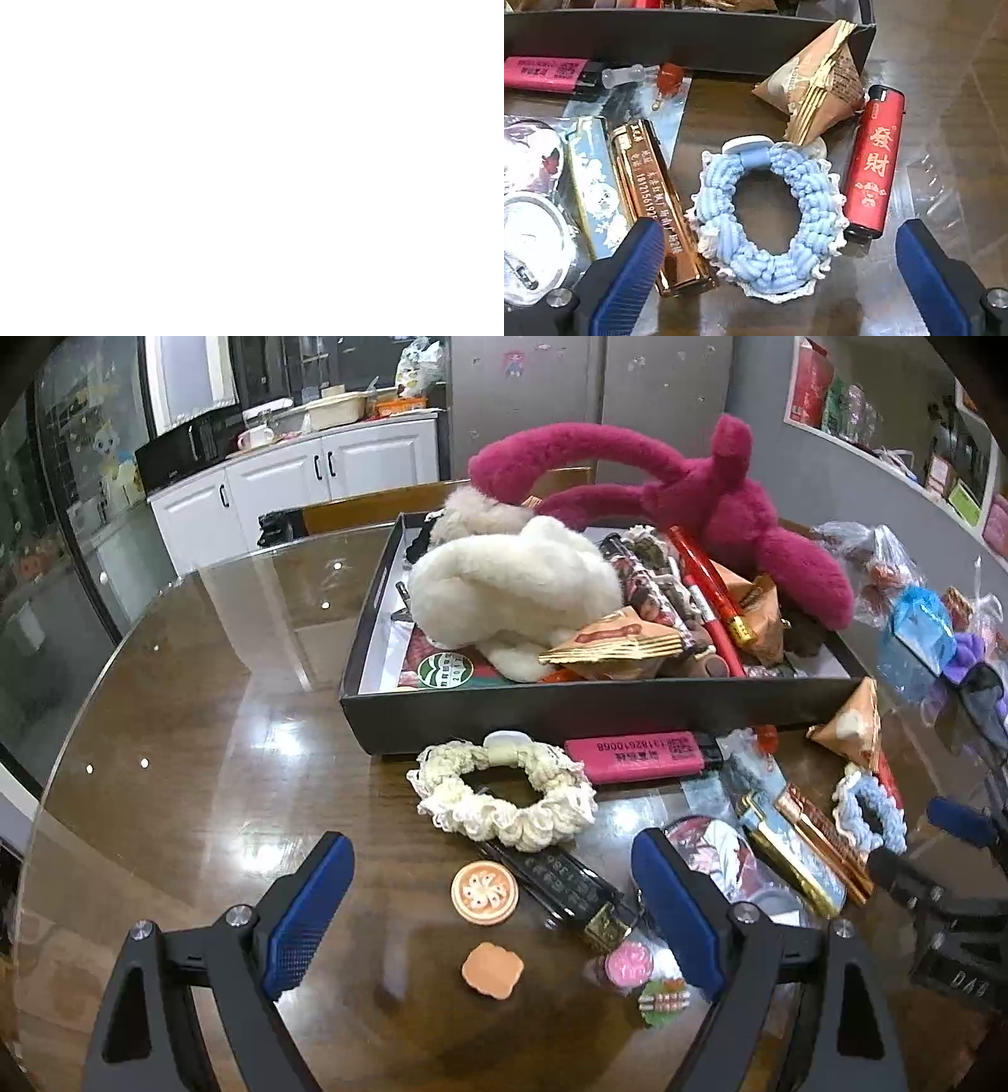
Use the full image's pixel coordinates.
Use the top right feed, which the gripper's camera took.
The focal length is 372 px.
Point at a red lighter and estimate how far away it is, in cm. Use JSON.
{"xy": [873, 165], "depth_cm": 15.9}
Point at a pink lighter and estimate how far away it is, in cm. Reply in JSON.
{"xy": [541, 74], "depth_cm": 18.2}
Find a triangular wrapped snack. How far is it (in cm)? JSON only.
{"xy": [816, 84], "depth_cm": 15.1}
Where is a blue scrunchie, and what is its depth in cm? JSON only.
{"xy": [771, 214], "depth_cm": 15.8}
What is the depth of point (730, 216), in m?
0.140
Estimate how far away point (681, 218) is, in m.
0.140
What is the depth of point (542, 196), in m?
0.140
